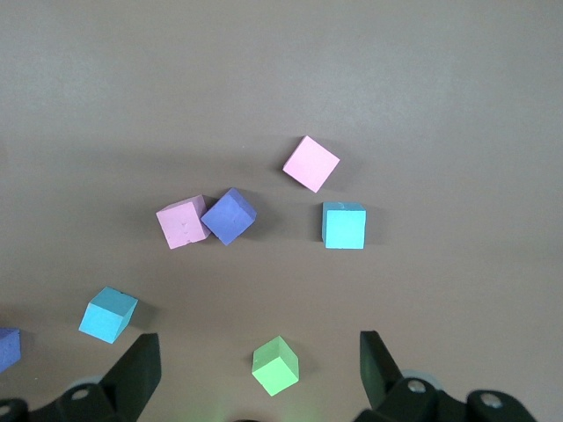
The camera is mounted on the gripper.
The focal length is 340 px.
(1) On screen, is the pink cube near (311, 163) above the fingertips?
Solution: yes
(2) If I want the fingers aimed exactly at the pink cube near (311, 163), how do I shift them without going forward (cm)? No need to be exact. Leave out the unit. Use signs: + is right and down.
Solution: (5, -9)
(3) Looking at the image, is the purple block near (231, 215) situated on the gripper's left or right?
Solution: left
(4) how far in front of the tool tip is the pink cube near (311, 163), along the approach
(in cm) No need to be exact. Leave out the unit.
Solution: 34
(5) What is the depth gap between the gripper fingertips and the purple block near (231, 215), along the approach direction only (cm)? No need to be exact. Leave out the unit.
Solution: 36
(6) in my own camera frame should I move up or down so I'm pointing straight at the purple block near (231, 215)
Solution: up
